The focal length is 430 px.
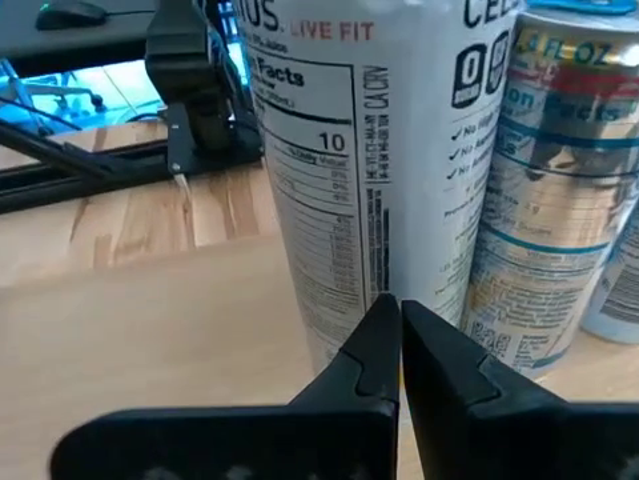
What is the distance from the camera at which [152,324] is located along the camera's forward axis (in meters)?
0.21

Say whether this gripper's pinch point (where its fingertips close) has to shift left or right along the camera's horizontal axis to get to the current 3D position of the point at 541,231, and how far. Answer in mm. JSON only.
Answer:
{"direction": "right", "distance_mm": 40}

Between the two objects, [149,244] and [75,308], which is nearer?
[75,308]

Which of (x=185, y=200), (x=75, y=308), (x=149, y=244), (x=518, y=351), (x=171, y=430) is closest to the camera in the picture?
(x=171, y=430)

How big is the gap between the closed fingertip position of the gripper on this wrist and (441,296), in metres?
0.01

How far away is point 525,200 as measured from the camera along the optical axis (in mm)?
114

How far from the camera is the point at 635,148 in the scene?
0.09 meters

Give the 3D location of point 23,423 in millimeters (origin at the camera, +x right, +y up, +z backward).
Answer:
(-116, -72, -183)

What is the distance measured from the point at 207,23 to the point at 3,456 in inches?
17.19

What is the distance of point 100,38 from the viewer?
0.83 metres

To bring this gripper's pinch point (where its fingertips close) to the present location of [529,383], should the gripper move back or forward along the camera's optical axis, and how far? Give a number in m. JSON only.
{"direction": "back", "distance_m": 0.046}

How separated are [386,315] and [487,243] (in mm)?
58

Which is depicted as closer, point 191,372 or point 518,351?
point 518,351

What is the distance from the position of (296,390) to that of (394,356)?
0.12 meters

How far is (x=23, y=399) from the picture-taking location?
0.19 metres

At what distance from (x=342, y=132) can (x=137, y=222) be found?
0.48 meters

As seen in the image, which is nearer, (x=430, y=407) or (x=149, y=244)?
(x=430, y=407)

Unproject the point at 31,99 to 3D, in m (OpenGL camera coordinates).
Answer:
(-1.724, 0.847, -2.798)

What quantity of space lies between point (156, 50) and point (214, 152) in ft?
0.44

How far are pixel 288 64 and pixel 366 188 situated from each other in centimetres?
2.7

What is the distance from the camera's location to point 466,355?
0.233 ft

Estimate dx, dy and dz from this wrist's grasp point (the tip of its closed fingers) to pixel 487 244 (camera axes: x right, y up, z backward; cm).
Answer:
(3.1, 1.7, -2.5)

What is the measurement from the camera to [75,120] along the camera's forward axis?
267.4cm

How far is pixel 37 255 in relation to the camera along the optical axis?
49.0 cm

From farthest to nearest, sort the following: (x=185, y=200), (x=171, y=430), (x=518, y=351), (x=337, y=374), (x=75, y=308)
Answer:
(x=185, y=200) > (x=75, y=308) > (x=518, y=351) > (x=337, y=374) > (x=171, y=430)

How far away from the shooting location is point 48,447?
0.17 m

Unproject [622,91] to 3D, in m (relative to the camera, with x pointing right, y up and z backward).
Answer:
(0.065, 0.032, -0.085)
